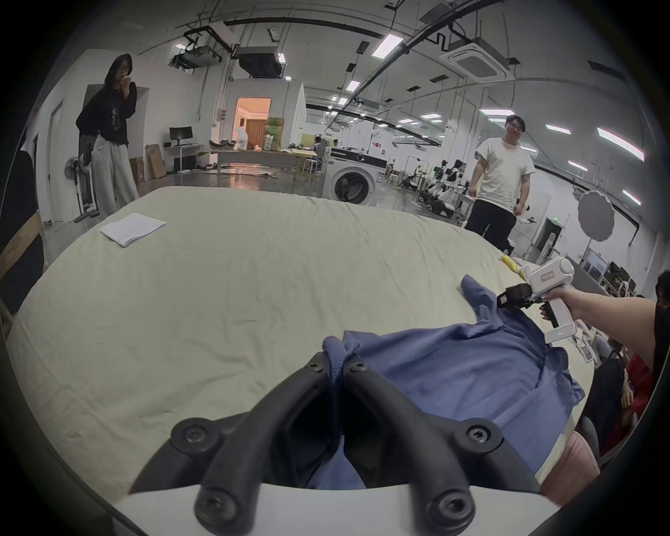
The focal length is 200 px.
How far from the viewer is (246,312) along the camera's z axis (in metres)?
0.267

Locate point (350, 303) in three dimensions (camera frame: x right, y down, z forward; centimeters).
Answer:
(2.5, 6.0, 33.5)

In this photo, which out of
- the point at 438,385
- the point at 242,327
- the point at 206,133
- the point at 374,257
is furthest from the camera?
the point at 206,133

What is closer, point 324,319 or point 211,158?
point 324,319

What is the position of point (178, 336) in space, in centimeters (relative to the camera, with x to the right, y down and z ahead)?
(-20.7, 8.9, 19.7)

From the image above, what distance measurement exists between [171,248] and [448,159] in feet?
25.218

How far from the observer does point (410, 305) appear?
364 millimetres

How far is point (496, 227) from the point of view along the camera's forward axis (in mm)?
1402

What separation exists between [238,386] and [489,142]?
2217mm

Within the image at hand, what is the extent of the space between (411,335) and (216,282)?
1.006 feet

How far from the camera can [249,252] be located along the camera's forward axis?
395 millimetres

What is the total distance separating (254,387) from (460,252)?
31.88 inches

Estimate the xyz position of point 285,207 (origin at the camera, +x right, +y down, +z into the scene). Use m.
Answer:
(-0.181, -0.221, 0.684)

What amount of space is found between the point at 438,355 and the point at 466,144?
8039mm

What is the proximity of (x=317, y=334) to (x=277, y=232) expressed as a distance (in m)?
0.325

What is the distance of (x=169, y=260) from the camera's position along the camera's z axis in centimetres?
30.4

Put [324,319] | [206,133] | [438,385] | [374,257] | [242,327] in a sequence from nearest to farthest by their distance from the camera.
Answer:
1. [438,385]
2. [242,327]
3. [324,319]
4. [374,257]
5. [206,133]

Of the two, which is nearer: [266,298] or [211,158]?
[266,298]

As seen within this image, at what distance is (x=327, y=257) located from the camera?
44.7cm

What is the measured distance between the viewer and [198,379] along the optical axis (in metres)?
0.164

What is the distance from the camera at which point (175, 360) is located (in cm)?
17.0

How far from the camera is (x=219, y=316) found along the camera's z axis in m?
0.246

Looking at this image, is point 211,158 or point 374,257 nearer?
point 374,257
